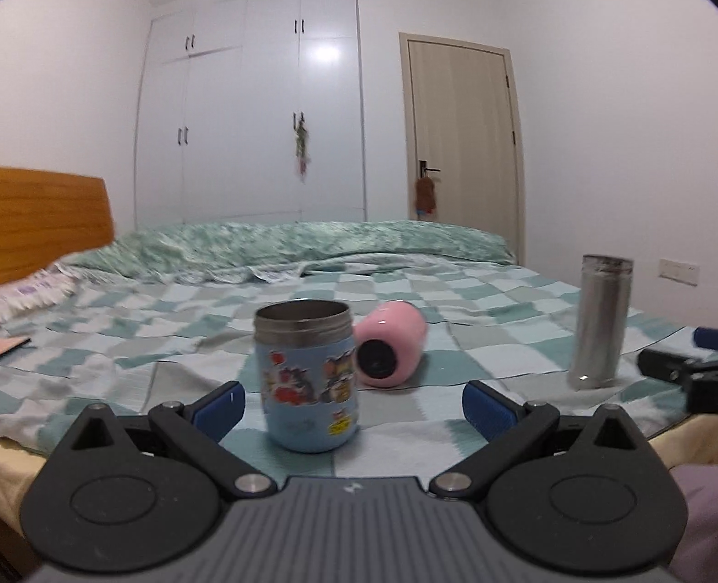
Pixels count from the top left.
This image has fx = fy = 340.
Q1. In three-dimensional space, how far apart are the point at <413, 177> and the point at <242, 362>? Report lengths in meters. Format: JSON
A1. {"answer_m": 2.11}

Q2. Find the blue cartoon cup. Give the pixel, then the depth in meters. Format: JSON
A2. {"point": [307, 376], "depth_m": 0.23}

Q3. So how far is the point at <101, 193> from the point at <156, 198>? Report lengths in meters. Format: JSON
A3. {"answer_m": 0.53}

